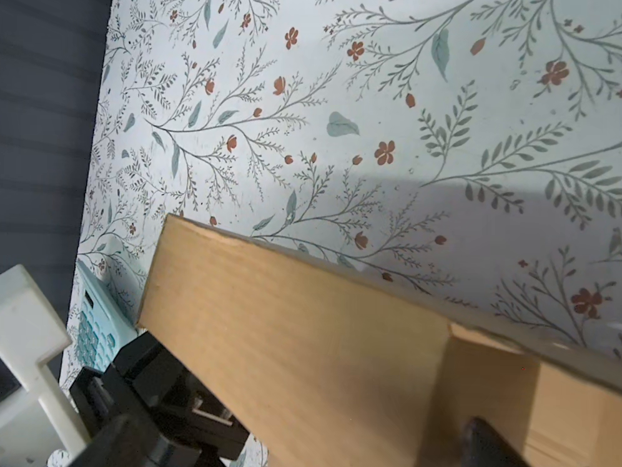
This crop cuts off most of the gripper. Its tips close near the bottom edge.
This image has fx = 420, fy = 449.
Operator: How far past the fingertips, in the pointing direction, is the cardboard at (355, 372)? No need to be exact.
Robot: ~1 cm
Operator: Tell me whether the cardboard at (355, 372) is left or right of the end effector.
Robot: Right
